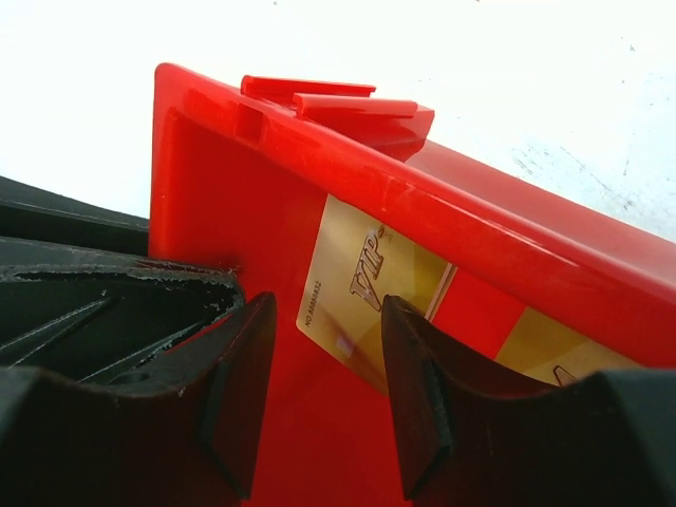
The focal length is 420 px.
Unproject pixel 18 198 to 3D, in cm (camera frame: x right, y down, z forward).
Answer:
(-8.7, -1.5, 11.3)

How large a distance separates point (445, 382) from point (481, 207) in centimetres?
3.2

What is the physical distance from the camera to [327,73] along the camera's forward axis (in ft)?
0.867

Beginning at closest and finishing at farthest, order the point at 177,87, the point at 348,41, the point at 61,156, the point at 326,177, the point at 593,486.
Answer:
1. the point at 593,486
2. the point at 326,177
3. the point at 177,87
4. the point at 348,41
5. the point at 61,156

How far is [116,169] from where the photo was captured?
12.51 inches

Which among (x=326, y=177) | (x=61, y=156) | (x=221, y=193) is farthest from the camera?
(x=61, y=156)

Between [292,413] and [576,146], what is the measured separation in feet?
0.659

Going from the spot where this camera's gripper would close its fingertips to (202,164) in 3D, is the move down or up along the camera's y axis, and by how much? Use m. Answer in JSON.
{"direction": "up", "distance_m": 0.043}

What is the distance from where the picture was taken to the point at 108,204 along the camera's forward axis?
0.321 meters

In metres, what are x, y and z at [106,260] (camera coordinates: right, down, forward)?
(-0.060, 0.002, 0.109)

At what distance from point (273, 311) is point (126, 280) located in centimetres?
5.0

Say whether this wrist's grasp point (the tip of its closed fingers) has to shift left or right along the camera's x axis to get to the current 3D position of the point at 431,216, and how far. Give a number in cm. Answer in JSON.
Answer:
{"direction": "right", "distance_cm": 1.9}

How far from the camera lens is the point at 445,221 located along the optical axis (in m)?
0.069

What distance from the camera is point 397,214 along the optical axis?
0.073m

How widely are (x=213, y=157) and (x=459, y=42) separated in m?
0.188

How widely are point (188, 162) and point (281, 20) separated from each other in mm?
204

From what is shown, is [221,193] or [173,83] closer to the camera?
[173,83]

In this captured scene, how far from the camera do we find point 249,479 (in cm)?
10.7

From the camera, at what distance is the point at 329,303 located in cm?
16.7

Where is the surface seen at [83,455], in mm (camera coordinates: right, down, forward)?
(-25, 21, 41)

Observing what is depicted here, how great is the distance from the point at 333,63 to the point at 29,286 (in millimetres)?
221

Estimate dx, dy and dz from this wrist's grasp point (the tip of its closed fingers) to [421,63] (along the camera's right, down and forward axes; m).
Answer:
(0.054, -0.131, 0.097)

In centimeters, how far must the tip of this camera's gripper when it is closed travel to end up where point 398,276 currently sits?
2.7

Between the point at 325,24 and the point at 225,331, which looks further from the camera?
the point at 325,24

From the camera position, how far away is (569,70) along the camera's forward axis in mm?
224

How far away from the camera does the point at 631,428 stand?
0.032 m

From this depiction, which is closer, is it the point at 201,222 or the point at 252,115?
the point at 252,115
